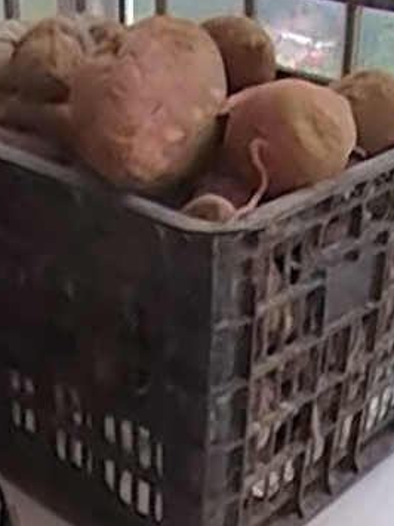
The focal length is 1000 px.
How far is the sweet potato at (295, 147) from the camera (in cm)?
67.4
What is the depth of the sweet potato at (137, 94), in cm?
67.9
